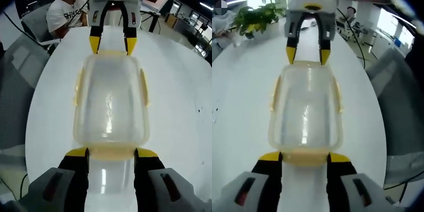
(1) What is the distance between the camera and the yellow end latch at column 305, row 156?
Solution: 0.101 m.
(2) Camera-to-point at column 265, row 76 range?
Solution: 0.277 m.
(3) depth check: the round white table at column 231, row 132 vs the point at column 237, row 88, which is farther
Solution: The point at column 237, row 88.
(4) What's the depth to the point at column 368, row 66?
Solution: 1.842 m.
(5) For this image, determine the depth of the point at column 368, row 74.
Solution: 0.349 m.
